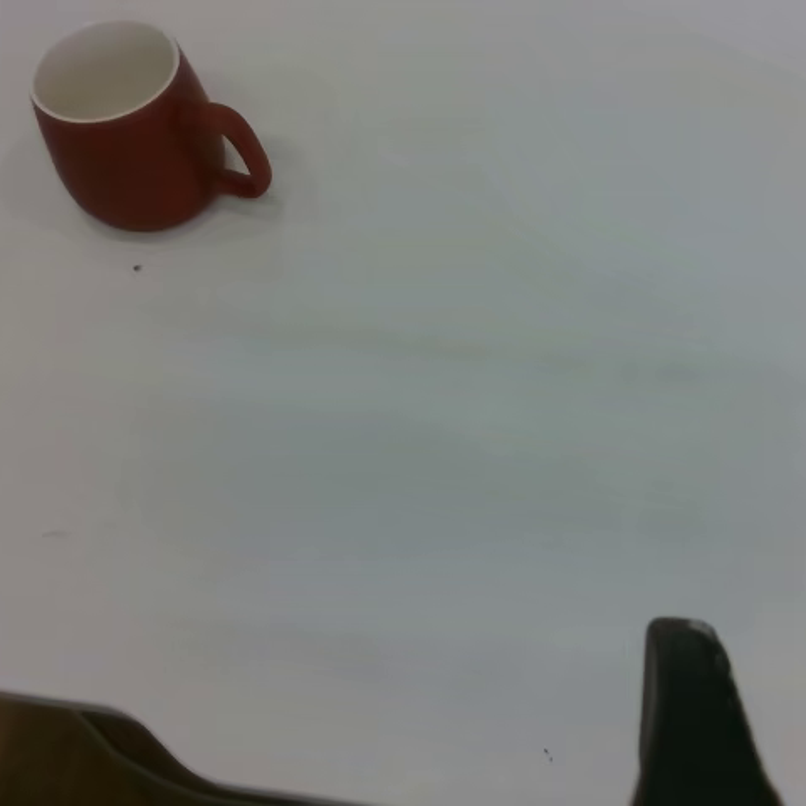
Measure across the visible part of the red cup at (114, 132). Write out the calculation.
True size ~ 8.9 cm
Opposite edges: (52, 157), (206, 98)
Apparent size = sqrt((206 - 52)**2 + (157 - 98)**2) = 165 px
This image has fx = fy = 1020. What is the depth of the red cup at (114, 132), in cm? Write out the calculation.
Distance = focal length * true size / apparent size = 1020 * 8.9 / 165 = 55.0 cm
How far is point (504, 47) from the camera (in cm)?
67.2
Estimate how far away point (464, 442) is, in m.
0.530
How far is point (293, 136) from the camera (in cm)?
64.1
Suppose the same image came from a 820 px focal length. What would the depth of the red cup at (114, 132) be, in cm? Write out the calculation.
Distance = focal length * true size / apparent size = 820 * 8.9 / 165 = 44.2 cm
